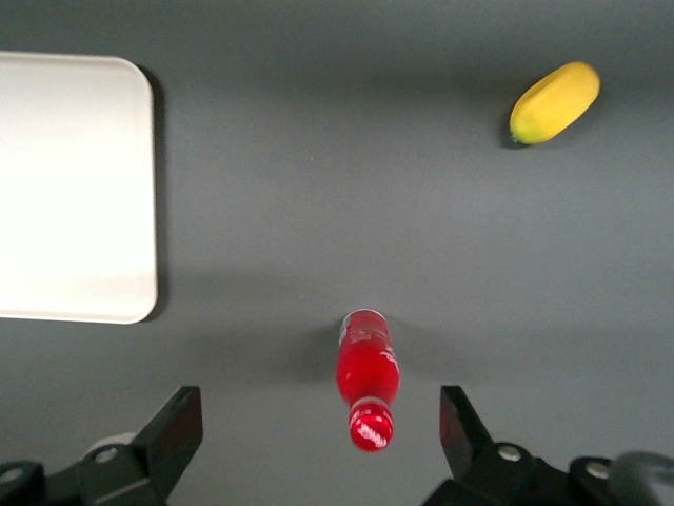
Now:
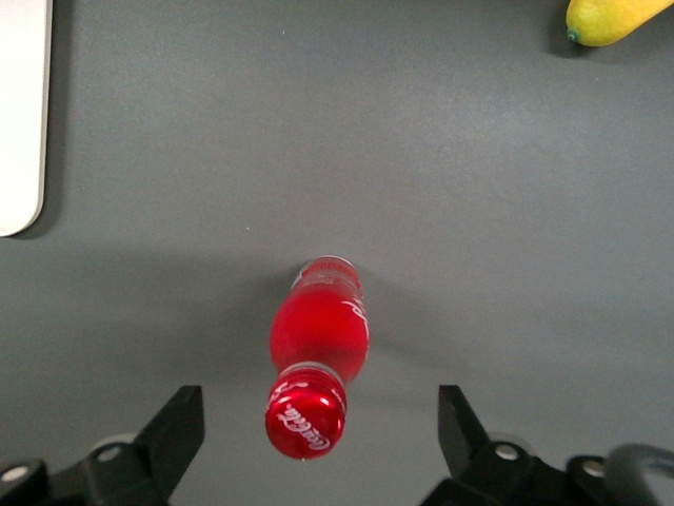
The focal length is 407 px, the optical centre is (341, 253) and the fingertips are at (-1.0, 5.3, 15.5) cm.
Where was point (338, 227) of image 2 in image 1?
[366, 287]
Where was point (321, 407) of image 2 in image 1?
[378, 423]
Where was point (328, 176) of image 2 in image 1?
[354, 253]
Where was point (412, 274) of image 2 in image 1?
[424, 314]
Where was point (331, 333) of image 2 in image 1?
[376, 376]
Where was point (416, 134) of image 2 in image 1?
[414, 215]
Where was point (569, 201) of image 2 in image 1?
[531, 249]
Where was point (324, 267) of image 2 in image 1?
[362, 322]
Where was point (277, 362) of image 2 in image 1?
[345, 396]
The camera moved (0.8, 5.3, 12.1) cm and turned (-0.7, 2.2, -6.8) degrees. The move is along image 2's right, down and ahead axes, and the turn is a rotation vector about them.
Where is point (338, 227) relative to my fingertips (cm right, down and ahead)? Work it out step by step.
In image 1: (366, 287)
Lens distortion: small
With the camera's turn undone = (366, 287) rotated by (0.7, -2.2, 6.8) degrees = (346, 284)
Disparity in y = 284 - 227 = 57 px
Pixels from centre = 284 - 253 = 31 px
Depth = (focal length * move down - pixels from centre * move ahead) / disparity = (407 * 5.3 - 31 * 12.1) / 57 = (2157.1 - 375.1) / 57 = 1782 / 57 = 31.3 cm
Right of the camera = (x - centre x) * depth / focal length = (338 - 341) * 31.3 / 407 = -0.2 cm
Down from the camera = (y - centre y) * depth / focal length = (227 - 253) * 31.3 / 407 = -2.0 cm
From the fingertips = (right, down, depth) - fingertips = (-0.2, -2.0, 31.3) - (-1.0, 5.3, 15.5) = (0.8, -7.3, 15.8) cm
Is that point where the fingertips would close? no
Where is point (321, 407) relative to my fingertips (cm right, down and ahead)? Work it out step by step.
In image 1: (378, 423)
Lens distortion: small, but the parallax is too slight for a reliable depth
Estimated depth: about 13.3 cm
Right of the camera = (x - centre x) * depth / focal length = (321 - 341) * 13.3 / 407 = -0.7 cm
Down from the camera = (y - centre y) * depth / focal length = (407 - 253) * 13.3 / 407 = 5.0 cm
From the fingertips = (right, down, depth) - fingertips = (-0.7, 5.0, 13.3) - (-1.0, 5.3, 15.5) = (0.3, -0.3, -2.2) cm
Is that point where the fingertips would close? yes
